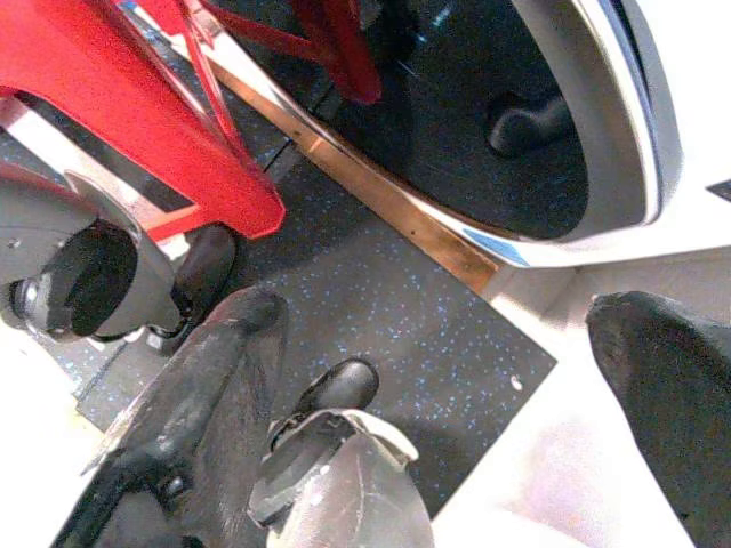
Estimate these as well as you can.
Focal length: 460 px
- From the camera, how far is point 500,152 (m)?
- 0.59 m
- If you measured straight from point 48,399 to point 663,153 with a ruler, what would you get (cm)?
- 80 cm
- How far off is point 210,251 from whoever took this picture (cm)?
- 63 cm
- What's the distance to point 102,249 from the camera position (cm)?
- 30 cm
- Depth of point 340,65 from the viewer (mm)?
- 556 mm
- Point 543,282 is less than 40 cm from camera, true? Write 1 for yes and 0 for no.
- 0
